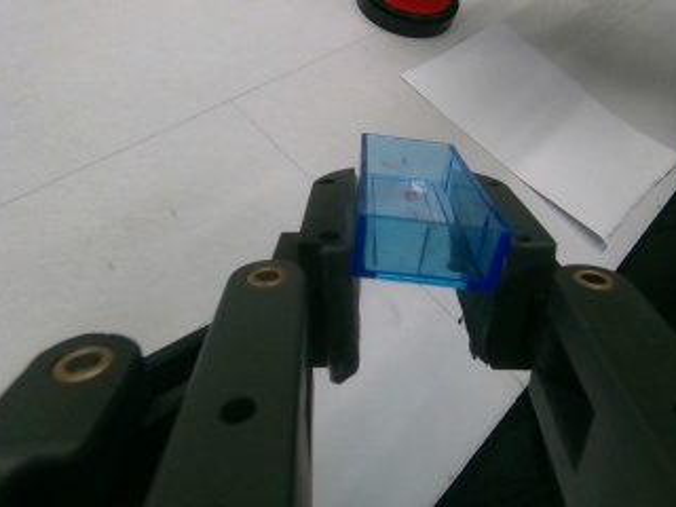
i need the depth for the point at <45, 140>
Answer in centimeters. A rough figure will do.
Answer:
21 centimeters, roughly.
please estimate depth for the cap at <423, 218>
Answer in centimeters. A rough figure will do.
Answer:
The depth is 9 centimeters.
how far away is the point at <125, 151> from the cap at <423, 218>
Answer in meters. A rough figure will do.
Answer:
Estimated: 0.18 meters.
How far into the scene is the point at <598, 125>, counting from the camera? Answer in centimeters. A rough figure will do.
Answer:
Close to 28 centimeters.
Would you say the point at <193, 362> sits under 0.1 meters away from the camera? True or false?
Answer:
true
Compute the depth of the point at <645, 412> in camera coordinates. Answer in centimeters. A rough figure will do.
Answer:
About 5 centimeters from the camera.
